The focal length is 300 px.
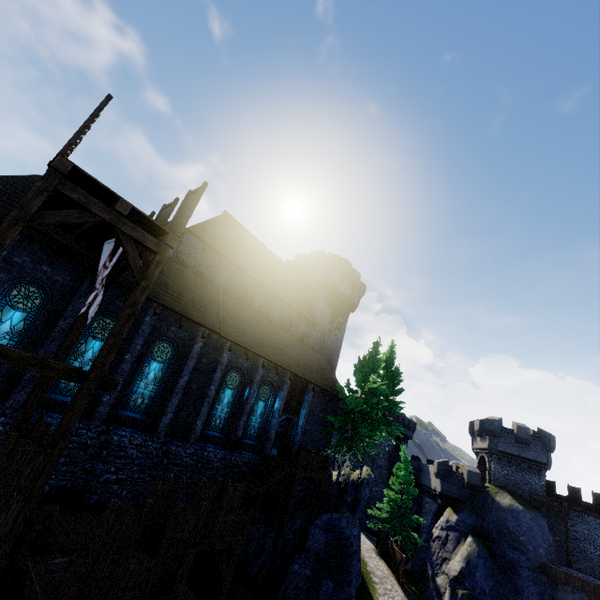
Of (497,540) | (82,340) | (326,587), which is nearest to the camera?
(82,340)

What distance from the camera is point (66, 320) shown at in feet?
40.4

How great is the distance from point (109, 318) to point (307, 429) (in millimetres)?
16940

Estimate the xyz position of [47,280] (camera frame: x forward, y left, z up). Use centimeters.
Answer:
(1220, 1028, 78)

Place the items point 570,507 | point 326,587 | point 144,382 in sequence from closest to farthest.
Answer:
point 144,382 < point 326,587 < point 570,507

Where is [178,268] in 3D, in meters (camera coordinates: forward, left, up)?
(17.91, 7.25, 1.87)

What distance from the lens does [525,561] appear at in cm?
2581

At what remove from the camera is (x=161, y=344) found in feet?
51.6

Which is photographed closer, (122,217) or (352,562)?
(122,217)

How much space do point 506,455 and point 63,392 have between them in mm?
40489

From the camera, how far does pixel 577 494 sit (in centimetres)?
3142

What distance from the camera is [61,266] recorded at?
12.6m

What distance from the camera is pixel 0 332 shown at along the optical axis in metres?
11.2

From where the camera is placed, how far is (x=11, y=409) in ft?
36.7

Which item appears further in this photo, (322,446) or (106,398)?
(322,446)

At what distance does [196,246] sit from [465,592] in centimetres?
3510

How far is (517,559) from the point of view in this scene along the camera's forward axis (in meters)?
26.0

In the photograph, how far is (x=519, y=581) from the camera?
25.0 m

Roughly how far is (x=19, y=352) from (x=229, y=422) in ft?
45.0

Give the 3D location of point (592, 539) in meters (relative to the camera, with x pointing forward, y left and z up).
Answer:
(28.81, -28.14, -23.00)

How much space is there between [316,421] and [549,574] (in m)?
23.1

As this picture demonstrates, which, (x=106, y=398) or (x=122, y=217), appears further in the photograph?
(x=106, y=398)

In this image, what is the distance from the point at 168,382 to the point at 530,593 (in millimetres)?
33398
